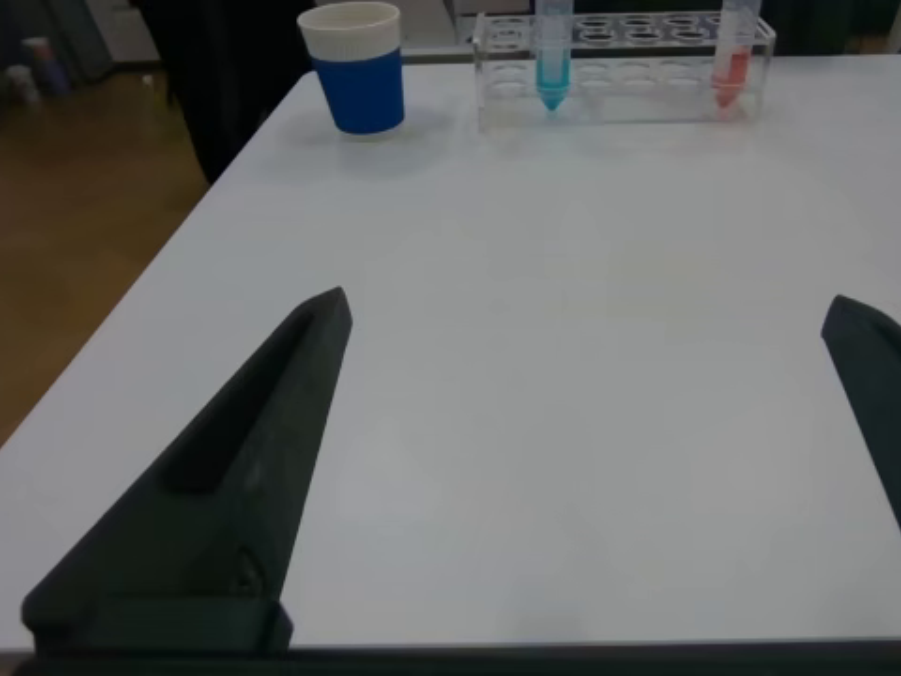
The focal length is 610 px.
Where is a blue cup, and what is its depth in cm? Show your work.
Position in the image: (359, 104)
Edges: (316, 70), (400, 66)
Span in pixels = sqrt((400 - 316)**2 + (70 - 66)**2) = 84 px
Physical span ~ 6.3 cm
Depth = focal length * physical span / span in pixels = 610 * 6.3 / 84 = 45.8 cm
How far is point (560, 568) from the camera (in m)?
0.232
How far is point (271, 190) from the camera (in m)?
0.444
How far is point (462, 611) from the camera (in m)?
0.221
